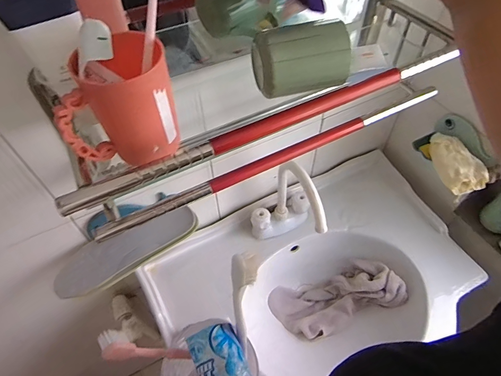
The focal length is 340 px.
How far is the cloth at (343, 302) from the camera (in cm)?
77.9
